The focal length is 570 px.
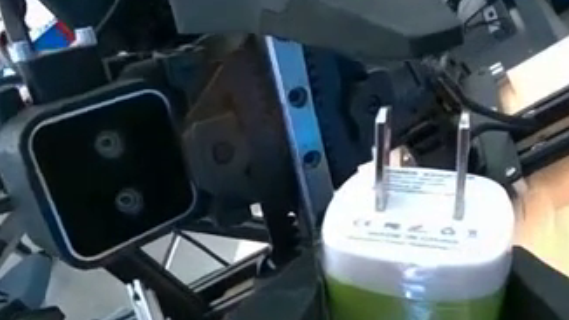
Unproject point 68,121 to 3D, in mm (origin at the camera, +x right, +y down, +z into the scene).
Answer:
(-60, -11, 170)

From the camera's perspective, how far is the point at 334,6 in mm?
110

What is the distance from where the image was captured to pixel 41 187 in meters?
0.17

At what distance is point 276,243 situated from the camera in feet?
0.62

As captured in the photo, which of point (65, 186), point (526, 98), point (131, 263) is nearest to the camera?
point (65, 186)

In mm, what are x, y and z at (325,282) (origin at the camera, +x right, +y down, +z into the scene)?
(7, 20, 92)

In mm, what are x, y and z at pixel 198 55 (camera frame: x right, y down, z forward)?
(-26, -32, 181)

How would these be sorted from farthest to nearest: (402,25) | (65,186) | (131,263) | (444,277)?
(131,263), (65,186), (402,25), (444,277)

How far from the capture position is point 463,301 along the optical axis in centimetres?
8.1

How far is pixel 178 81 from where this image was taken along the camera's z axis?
18.2 centimetres

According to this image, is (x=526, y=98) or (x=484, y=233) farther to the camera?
(x=526, y=98)

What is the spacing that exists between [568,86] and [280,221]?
0.44m

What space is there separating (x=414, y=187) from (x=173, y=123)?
107 mm

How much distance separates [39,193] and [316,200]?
3.11 inches

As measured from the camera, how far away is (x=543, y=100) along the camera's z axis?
0.53m

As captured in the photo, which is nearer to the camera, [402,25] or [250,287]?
[402,25]

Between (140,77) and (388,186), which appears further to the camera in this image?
(140,77)

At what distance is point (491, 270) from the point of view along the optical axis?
8.0 cm

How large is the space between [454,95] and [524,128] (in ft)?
0.27

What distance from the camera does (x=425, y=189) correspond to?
0.09 metres

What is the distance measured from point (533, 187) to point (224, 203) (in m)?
0.39

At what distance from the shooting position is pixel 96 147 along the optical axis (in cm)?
17.5
